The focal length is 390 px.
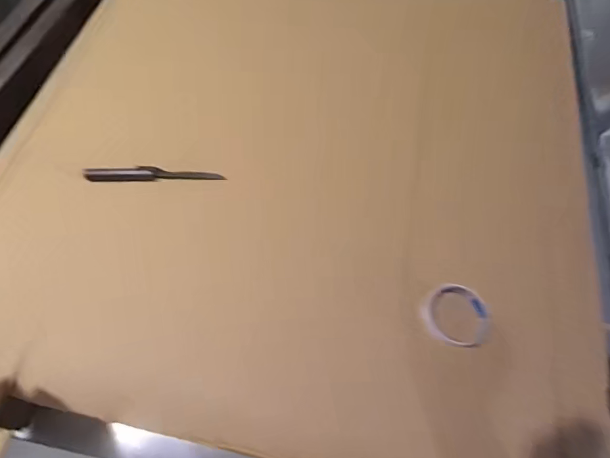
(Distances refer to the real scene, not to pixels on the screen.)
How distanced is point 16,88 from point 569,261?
1034 mm

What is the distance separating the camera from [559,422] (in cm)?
51.1

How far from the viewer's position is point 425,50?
3.112ft

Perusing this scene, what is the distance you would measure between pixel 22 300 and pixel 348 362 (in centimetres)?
49.5

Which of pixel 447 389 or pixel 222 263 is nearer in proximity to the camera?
pixel 447 389

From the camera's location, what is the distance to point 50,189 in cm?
63.6

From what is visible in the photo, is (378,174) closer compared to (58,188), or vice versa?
(58,188)

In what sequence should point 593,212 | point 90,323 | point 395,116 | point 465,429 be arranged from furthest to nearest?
1. point 395,116
2. point 593,212
3. point 90,323
4. point 465,429

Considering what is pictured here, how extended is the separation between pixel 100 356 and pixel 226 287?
0.213 metres

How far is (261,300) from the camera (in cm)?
66.0

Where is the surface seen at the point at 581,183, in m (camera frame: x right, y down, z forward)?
(0.451, -0.075, 0.631)

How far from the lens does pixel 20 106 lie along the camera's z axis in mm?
706

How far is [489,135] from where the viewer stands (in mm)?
820

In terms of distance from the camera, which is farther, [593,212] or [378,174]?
[378,174]

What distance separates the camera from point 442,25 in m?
0.920

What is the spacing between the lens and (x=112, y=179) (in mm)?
647

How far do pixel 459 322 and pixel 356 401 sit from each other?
19.7cm

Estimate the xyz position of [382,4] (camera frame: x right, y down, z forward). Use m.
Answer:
(0.205, -0.590, 1.018)

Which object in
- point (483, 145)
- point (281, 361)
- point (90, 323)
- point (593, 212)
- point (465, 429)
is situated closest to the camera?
point (465, 429)

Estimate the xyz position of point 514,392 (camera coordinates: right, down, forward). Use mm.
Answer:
(292, 228, 539)

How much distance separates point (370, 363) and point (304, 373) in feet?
0.382

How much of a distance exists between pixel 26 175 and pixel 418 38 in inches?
35.87

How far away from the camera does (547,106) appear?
2.400ft
